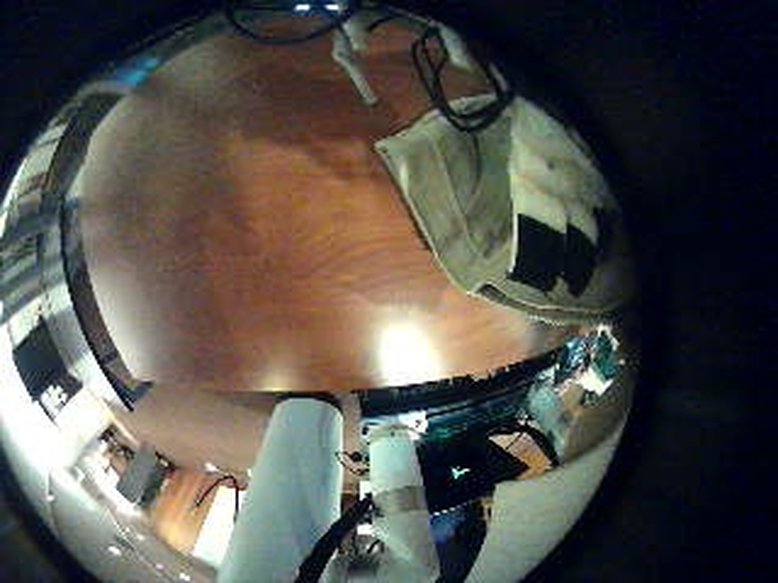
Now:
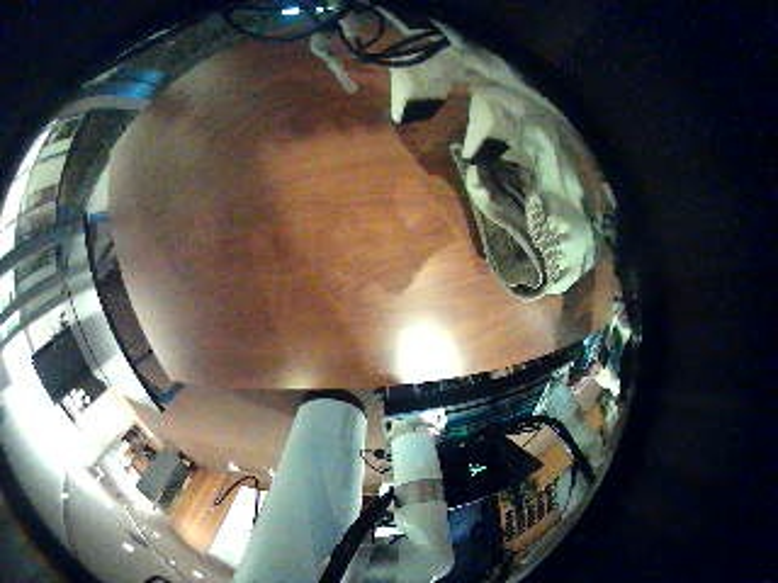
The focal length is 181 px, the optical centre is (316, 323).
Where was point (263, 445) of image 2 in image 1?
[240, 446]
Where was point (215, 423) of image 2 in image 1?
[191, 424]
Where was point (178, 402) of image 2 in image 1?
[155, 401]
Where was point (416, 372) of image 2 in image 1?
[396, 375]
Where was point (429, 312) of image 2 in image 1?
[411, 310]
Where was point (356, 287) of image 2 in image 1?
[330, 280]
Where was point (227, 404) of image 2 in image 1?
[202, 404]
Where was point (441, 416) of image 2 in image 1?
[421, 420]
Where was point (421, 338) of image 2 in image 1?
[402, 339]
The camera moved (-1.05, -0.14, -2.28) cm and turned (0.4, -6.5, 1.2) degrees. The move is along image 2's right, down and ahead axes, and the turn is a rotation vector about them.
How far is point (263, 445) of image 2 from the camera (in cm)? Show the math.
Match in image 1: (240, 446)
Lens distortion: too large to triangulate
Depth by eye ~ 184.2 cm
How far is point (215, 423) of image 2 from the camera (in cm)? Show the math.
Match in image 1: (191, 424)
Lens distortion: too large to triangulate
Depth by eye ~ 188.2 cm
